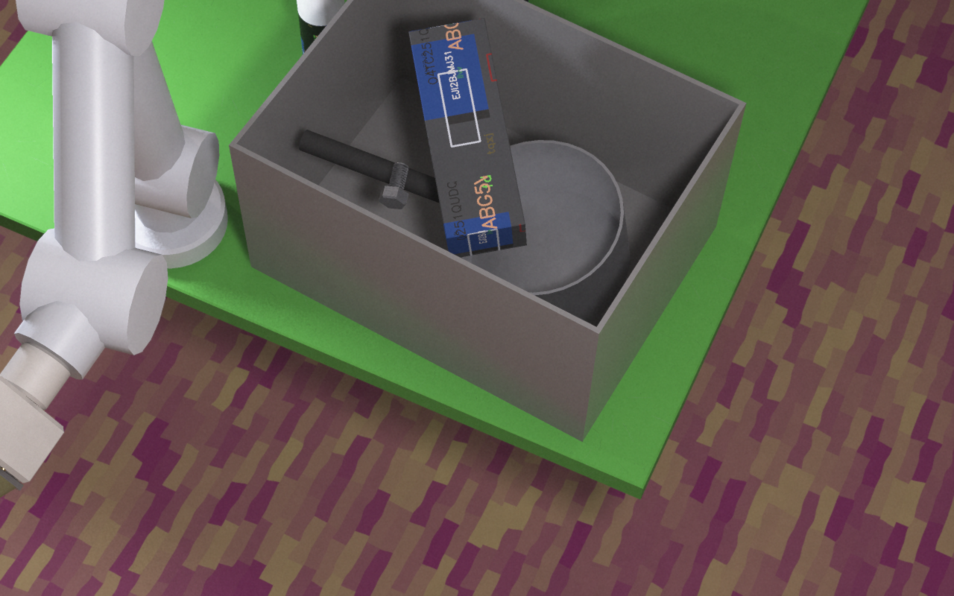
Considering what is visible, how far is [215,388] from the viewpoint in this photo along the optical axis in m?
2.549

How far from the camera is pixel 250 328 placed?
182.4 centimetres

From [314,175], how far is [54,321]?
1.535ft

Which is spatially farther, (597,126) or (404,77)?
(404,77)

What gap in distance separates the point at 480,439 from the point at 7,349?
71.5 centimetres

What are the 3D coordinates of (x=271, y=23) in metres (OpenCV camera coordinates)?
(-0.237, -0.317, 2.010)

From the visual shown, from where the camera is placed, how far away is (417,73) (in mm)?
1674

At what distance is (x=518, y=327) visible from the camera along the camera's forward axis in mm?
1625

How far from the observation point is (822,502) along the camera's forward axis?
2.471 meters

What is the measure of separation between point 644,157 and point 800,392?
0.832 m

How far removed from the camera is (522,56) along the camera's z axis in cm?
181.5

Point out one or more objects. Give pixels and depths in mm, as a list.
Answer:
- box (468, 138): 1650 mm
- pot (554, 217): 1781 mm

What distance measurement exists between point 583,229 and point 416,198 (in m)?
0.212

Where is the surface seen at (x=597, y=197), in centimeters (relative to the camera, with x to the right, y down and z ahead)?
(12.3, -10.2, 177.2)

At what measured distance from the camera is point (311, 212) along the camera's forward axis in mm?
1670

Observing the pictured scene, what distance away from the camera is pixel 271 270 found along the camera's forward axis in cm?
182.0

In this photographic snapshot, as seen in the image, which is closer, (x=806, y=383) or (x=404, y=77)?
(x=404, y=77)

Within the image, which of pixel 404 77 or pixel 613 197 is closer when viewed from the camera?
pixel 613 197
